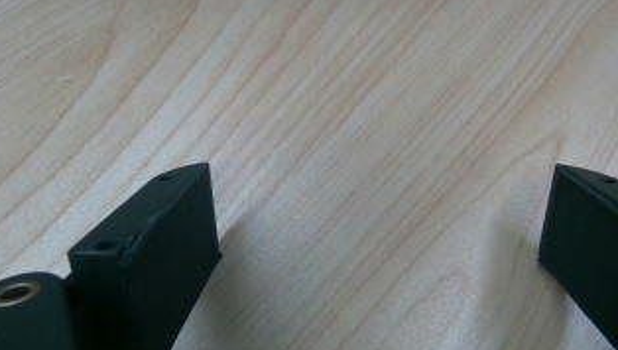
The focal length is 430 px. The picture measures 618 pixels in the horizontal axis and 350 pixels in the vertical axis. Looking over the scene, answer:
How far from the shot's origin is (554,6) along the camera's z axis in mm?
134

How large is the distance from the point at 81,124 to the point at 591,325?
0.460 ft

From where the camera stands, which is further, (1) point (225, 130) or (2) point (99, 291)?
(1) point (225, 130)

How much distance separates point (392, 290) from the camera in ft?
0.317

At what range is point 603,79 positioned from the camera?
119 millimetres

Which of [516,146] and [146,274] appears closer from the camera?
[146,274]

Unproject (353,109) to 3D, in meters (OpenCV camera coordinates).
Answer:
(0.013, -0.019, 0.121)

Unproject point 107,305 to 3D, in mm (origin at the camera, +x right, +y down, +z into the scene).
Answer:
(-29, 19, 63)

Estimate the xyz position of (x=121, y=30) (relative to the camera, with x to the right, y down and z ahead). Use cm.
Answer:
(-6.0, -4.6, 14.2)

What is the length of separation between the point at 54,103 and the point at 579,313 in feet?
0.491

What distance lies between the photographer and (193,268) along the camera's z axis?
83 mm

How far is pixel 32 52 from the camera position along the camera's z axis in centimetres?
14.0

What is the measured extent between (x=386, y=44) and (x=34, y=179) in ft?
0.347

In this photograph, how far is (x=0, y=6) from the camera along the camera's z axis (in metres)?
0.151

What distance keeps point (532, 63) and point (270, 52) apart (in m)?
0.079

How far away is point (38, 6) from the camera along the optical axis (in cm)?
15.0

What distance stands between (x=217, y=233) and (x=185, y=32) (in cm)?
7.2

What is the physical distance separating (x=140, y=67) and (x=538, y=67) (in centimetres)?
12.0

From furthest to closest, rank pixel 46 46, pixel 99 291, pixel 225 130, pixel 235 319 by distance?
1. pixel 46 46
2. pixel 225 130
3. pixel 235 319
4. pixel 99 291

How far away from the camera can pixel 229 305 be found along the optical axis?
98mm

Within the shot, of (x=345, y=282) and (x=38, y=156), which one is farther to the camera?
(x=38, y=156)

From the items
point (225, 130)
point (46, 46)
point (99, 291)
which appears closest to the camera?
point (99, 291)

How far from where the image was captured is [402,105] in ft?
0.395
